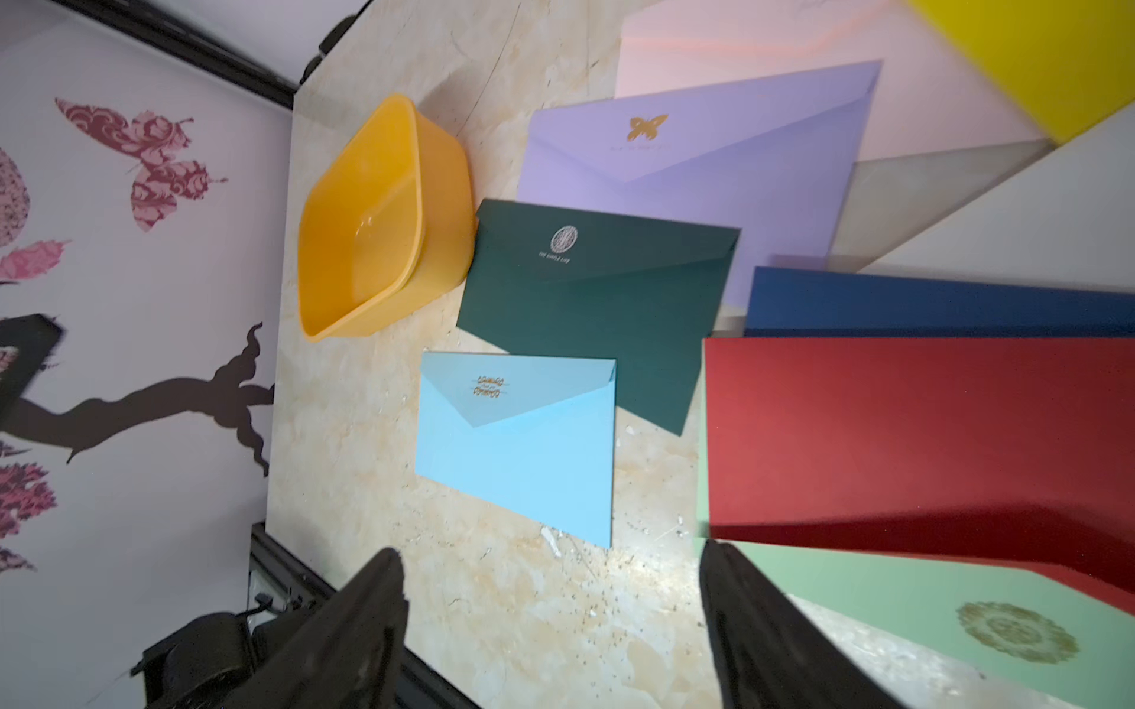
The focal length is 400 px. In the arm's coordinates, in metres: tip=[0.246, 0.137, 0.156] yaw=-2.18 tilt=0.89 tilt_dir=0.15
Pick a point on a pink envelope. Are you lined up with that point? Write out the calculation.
Pink envelope: pixel (691, 42)
Where the gripper would land, going straight down: (734, 480)
Offset right in the picture ≈ -0.013 m
Offset up in the picture ≈ 0.236 m
Picture right, in the arm's axes = (cos(yaw), sin(yaw)) = (cos(-2.18), sin(-2.18)) = (-0.572, -0.820)
Picture up, in the arm's axes = (-sin(yaw), cos(yaw)) = (0.820, -0.572)
Move = offset right · picture right + offset up · picture up = -0.013 · (-0.572, -0.820) + 0.236 · (0.820, -0.572) = (0.201, -0.124) m
New position = tip + move = (0.246, 0.137) + (0.201, -0.124) = (0.447, 0.013) m
Distance to move = √(0.201² + (-0.124)²) = 0.236 m
Lined up (within 0.02 m)? 0.236 ≥ 0.02, so no
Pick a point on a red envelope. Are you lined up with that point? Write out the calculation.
Red envelope: pixel (920, 446)
Where the gripper would land, going straight down: (734, 480)
Offset right in the picture ≈ 0.071 m
Offset up in the picture ≈ 0.021 m
Picture right, in the arm's axes = (cos(yaw), sin(yaw)) = (cos(-2.18), sin(-2.18)) = (-0.572, -0.820)
Picture up, in the arm's axes = (-sin(yaw), cos(yaw)) = (0.820, -0.572)
Move = offset right · picture right + offset up · picture up = 0.071 · (-0.572, -0.820) + 0.021 · (0.820, -0.572) = (-0.023, -0.070) m
New position = tip + move = (0.246, 0.137) + (-0.023, -0.070) = (0.223, 0.067) m
Distance to move = √((-0.023)² + (-0.070)²) = 0.074 m
Lined up (within 0.02 m)? 0.074 ≥ 0.02, so no
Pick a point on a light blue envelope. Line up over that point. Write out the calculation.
Light blue envelope: pixel (514, 417)
Where the gripper would land, going straight down: (734, 480)
Offset right in the picture ≈ -0.164 m
Offset up in the picture ≈ 0.023 m
Picture right, in the arm's axes = (cos(yaw), sin(yaw)) = (cos(-2.18), sin(-2.18)) = (-0.572, -0.820)
Picture up, in the arm's axes = (-sin(yaw), cos(yaw)) = (0.820, -0.572)
Move = offset right · picture right + offset up · picture up = -0.164 · (-0.572, -0.820) + 0.023 · (0.820, -0.572) = (0.113, 0.121) m
New position = tip + move = (0.246, 0.137) + (0.113, 0.121) = (0.359, 0.258) m
Distance to move = √(0.113² + 0.121²) = 0.166 m
Lined up to begin with (within 0.02 m)? 0.166 ≥ 0.02, so no
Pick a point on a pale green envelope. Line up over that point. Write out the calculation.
Pale green envelope: pixel (912, 597)
Where the gripper would land, going straight down: (734, 480)
Offset right in the picture ≈ 0.064 m
Offset up in the picture ≈ -0.034 m
Picture right, in the arm's axes = (cos(yaw), sin(yaw)) = (cos(-2.18), sin(-2.18)) = (-0.572, -0.820)
Picture up, in the arm's axes = (-sin(yaw), cos(yaw)) = (0.820, -0.572)
Move = offset right · picture right + offset up · picture up = 0.064 · (-0.572, -0.820) + (-0.034) · (0.820, -0.572) = (-0.064, -0.033) m
New position = tip + move = (0.246, 0.137) + (-0.064, -0.033) = (0.182, 0.104) m
Distance to move = √((-0.064)² + (-0.033)²) = 0.072 m
Lined up to begin with (within 0.02 m)? 0.072 ≥ 0.02, so no
